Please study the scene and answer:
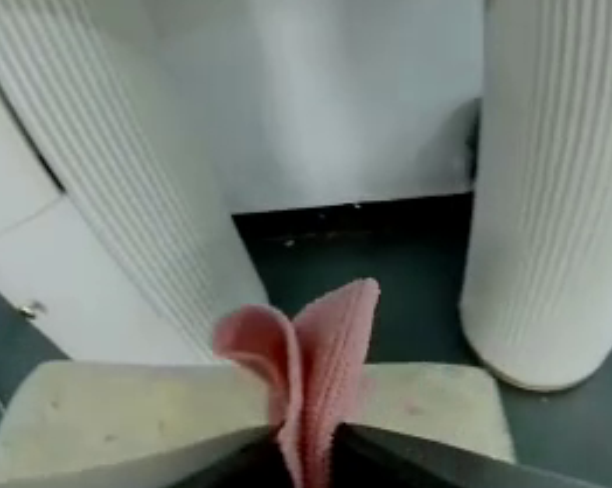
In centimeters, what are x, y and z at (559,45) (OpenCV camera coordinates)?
(20.5, -16.3, 22.5)

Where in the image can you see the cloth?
[307,363]

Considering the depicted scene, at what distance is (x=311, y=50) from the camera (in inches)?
24.50

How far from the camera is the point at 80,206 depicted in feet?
1.12

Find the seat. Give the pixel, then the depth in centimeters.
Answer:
(106,414), 19.4 centimeters

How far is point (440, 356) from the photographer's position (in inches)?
24.36

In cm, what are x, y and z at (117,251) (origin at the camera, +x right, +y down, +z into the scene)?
(-22.5, 0.8, 39.3)

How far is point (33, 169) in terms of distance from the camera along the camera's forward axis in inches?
11.53

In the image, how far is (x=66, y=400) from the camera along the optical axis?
0.21m

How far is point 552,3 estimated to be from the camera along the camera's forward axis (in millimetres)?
209

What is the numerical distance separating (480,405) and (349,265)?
68.2 cm

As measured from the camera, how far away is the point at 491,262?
44.9 centimetres

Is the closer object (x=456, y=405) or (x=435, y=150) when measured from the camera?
(x=456, y=405)

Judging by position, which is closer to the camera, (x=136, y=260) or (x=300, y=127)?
(x=136, y=260)

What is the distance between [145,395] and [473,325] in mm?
519

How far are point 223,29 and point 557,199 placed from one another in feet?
2.08

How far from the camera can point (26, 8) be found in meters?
0.23

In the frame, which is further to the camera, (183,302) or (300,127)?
(300,127)

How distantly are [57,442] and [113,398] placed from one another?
50mm
